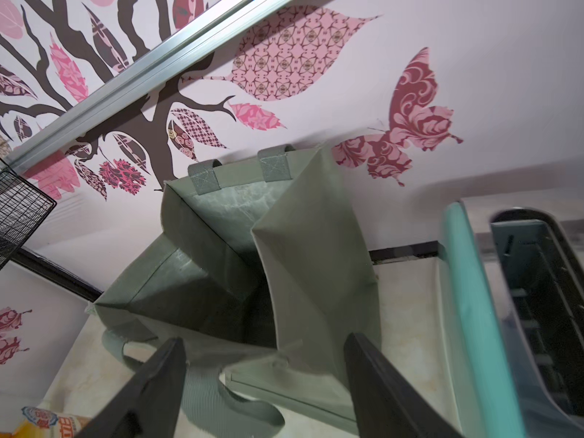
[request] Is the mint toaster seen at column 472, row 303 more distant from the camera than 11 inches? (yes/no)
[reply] No
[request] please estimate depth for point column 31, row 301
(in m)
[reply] It's about 0.61 meters away.
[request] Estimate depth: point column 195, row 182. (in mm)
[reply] The depth is 326 millimeters.
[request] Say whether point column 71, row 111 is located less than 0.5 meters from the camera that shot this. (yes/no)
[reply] Yes
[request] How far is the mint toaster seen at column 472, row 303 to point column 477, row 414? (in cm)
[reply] It's about 8 centimeters.
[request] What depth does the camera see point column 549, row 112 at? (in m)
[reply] 0.33 meters or so.
